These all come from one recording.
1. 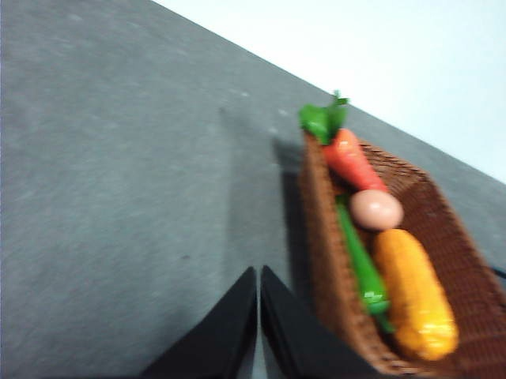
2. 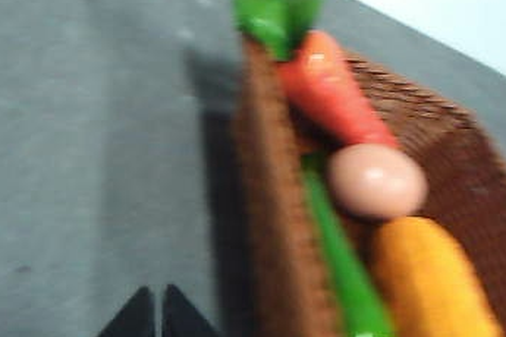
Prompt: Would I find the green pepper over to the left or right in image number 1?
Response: right

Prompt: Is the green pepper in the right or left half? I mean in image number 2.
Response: right

